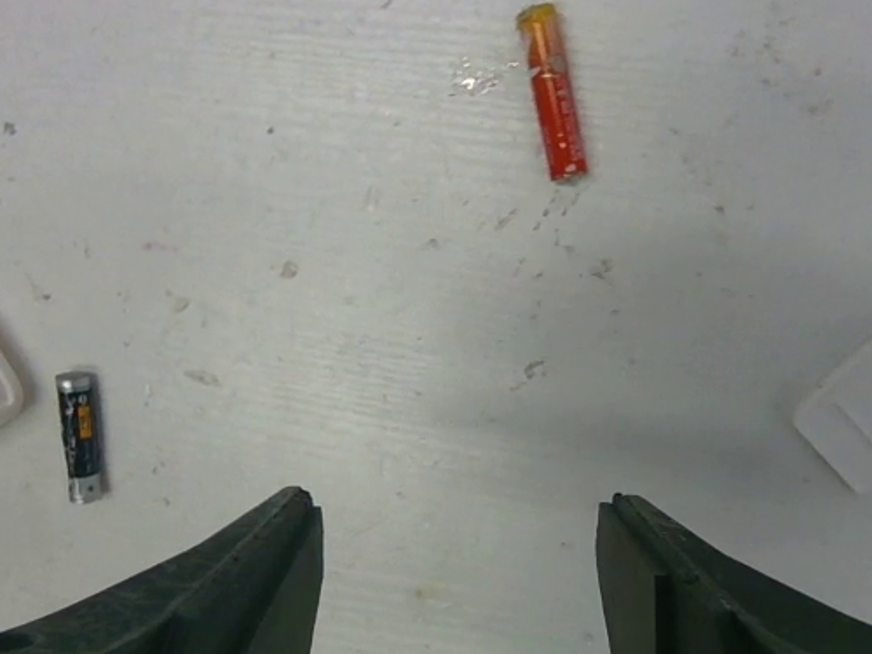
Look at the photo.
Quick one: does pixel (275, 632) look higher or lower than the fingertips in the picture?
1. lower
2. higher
1
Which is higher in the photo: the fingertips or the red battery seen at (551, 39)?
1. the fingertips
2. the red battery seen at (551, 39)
2
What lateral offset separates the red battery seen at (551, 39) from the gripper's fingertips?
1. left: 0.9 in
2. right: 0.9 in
2
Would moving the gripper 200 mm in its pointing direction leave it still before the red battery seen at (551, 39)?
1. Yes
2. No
2
